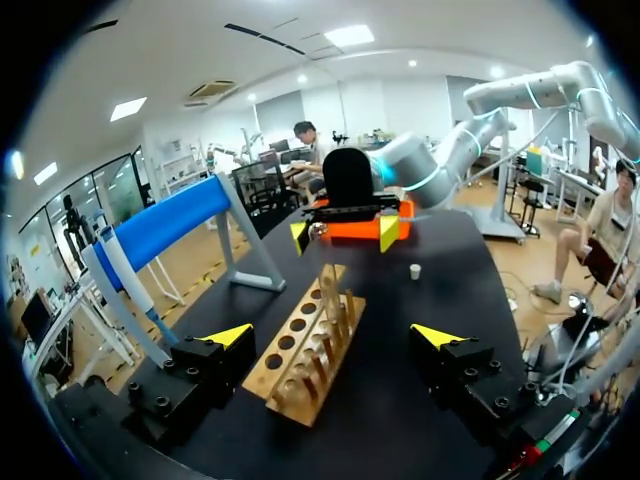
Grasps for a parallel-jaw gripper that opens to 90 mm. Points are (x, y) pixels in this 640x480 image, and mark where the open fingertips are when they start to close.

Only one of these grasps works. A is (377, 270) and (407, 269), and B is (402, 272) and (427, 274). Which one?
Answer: B

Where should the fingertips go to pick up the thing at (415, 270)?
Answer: [[399, 275], [429, 274]]

